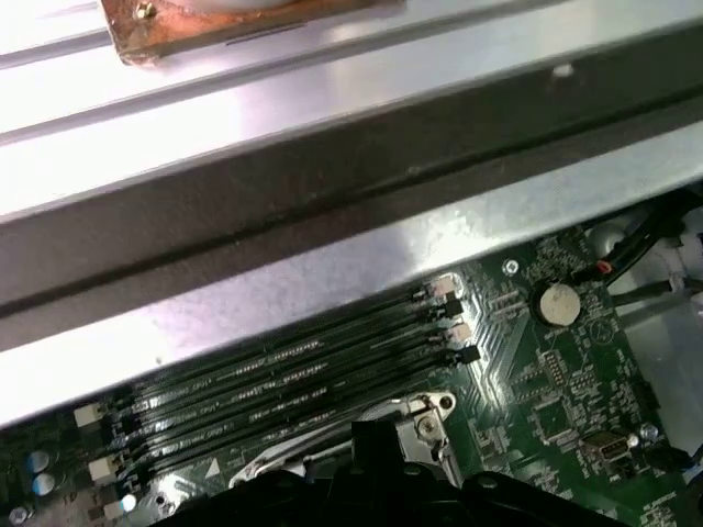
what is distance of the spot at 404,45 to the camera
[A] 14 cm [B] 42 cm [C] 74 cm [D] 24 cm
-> [D]
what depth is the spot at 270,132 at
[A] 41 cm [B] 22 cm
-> [B]
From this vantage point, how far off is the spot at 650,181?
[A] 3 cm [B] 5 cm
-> [B]
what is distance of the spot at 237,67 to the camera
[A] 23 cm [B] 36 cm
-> [A]
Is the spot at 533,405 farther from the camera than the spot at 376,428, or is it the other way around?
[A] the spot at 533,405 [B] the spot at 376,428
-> [A]
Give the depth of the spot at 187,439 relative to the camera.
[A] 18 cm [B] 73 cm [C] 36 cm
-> [A]
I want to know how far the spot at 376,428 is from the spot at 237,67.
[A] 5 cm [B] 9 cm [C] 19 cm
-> [C]
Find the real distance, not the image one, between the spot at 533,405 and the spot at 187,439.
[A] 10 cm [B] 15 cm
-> [B]
